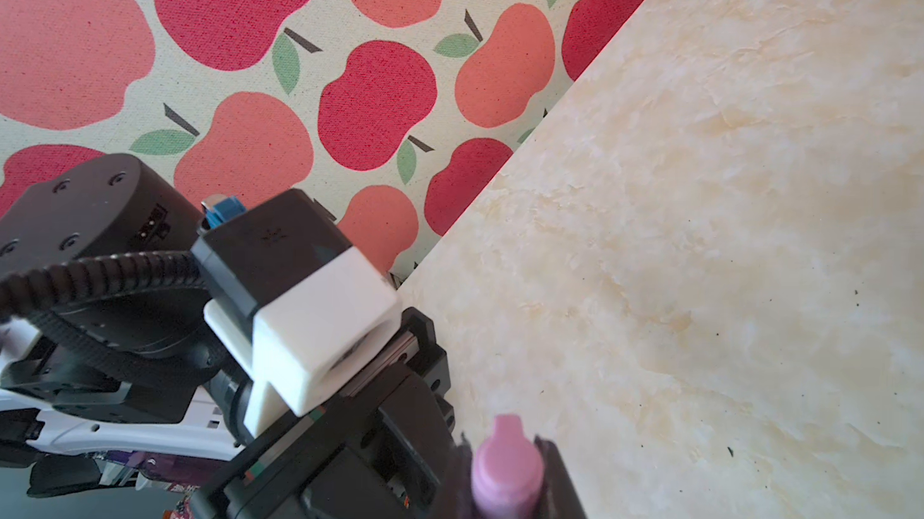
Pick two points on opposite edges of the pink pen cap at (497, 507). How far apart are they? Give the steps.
Physical size: about 1.0 cm
Edge pixels: (475, 507), (534, 507)
Size in the image = 534 - 475 = 59 px
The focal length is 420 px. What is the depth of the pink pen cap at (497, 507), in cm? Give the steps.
Depth = focal length * physical size / size in the image = 420 * 1.0 / 59 = 7.1 cm
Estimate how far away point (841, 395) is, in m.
0.279
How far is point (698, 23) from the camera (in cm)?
53.8
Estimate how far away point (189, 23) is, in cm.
48.2
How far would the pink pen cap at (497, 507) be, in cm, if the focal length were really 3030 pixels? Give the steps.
Depth = focal length * physical size / size in the image = 3030 * 1.0 / 59 = 51.4 cm
